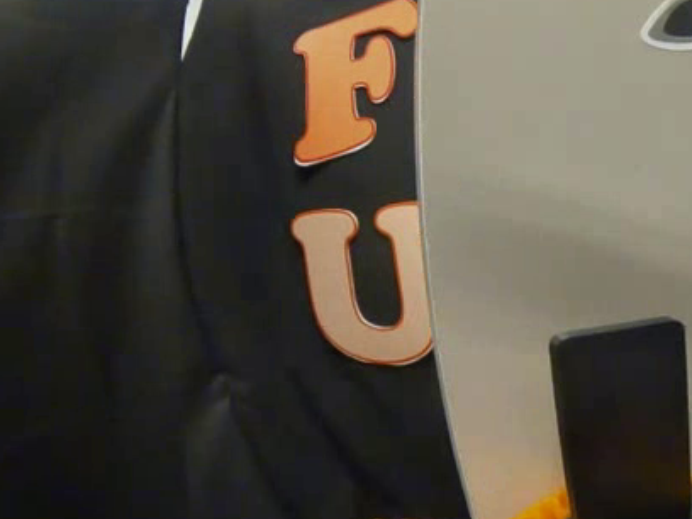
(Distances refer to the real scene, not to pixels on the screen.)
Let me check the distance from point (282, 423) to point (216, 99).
about 710 millimetres

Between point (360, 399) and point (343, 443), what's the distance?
about 118 millimetres

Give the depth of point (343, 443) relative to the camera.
about 984 millimetres

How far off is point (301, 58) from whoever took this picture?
about 992 millimetres

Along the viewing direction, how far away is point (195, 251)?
about 1077 millimetres

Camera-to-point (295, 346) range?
about 1017 millimetres

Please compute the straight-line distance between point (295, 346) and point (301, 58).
about 587 millimetres

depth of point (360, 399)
about 947 millimetres

